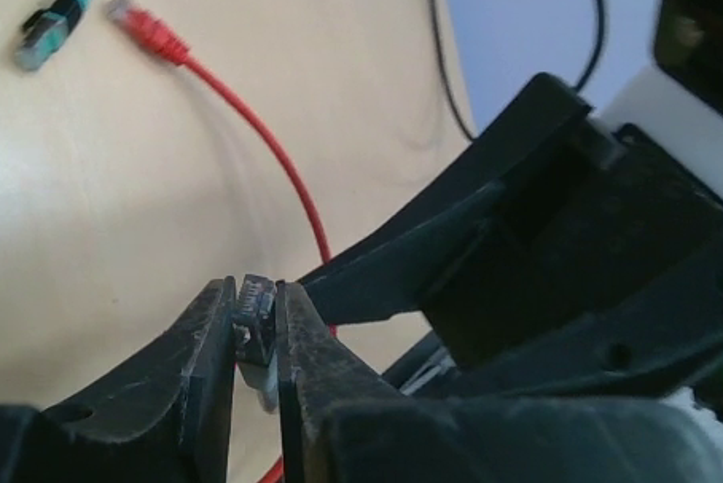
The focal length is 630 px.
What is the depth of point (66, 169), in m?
0.255
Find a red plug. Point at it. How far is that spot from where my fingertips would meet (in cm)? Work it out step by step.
Where the fingertips would meet: at (255, 292), depth ≈ 14.9 cm
Red plug: at (145, 31), depth ≈ 29.6 cm
Ahead = object depth - fingertip depth = 29.6 - 14.9 = 14.7 cm
Right of the fingertips ≈ -5.8 cm
Down from the fingertips ≈ -10.8 cm
Distance = √(ahead² + right² + down²) = √(14.7² + (-5.8)² + (-10.8)²) = 19.1 cm
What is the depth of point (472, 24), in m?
0.750
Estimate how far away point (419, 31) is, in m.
0.648
